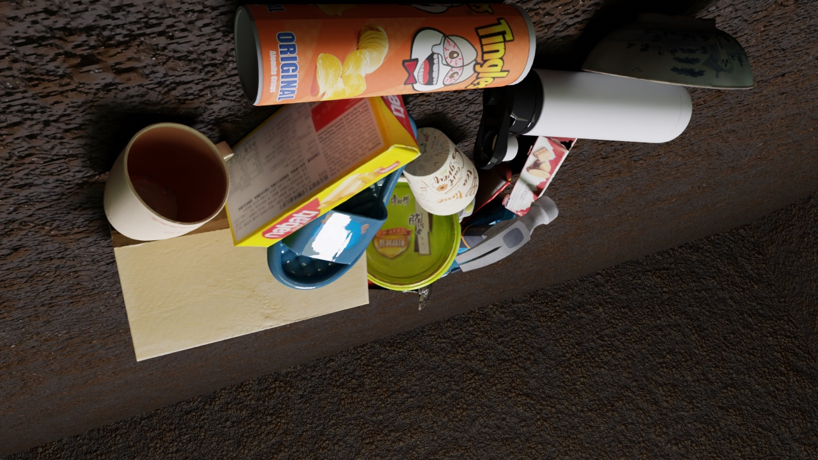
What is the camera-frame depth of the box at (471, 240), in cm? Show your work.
Edges: (442, 277), (512, 212)
True span parallel to the image plane ≈ 17.4 cm
Span in pixels = √((512 − 442)² + (277 − 212)²) = 96 px
Focal length ≈ 590 px
Distance = focal length × true span ÷ span in pixels = 590 × 17.4 ÷ 96 = 106.9 cm
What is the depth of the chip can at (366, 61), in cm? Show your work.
Edges: (236, 55), (535, 44)
True span parallel to the image plane ≈ 21.4 cm
Span in pixels = √((535 − 236)² + (55 − 44)²) = 299 px
Distance = focal length × true span ÷ span in pixels = 590 × 21.4 ÷ 299 = 42.2 cm
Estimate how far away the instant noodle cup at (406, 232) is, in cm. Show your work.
Edges: (410, 189), (369, 281)
True span parallel to the image plane ≈ 13.4 cm
Span in pixels = √((410 − 369)² + (281 − 189)²) = 101 px
Distance = focal length × true span ÷ span in pixels = 590 × 13.4 ÷ 101 = 78.3 cm
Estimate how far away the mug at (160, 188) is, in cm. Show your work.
Edges: (105, 183), (229, 183)
True span parallel to the image plane ≈ 10.6 cm
Span in pixels = 229 − 105 = 124 px
Distance = focal length × true span ÷ span in pixels = 590 × 10.6 ÷ 124 = 50.4 cm
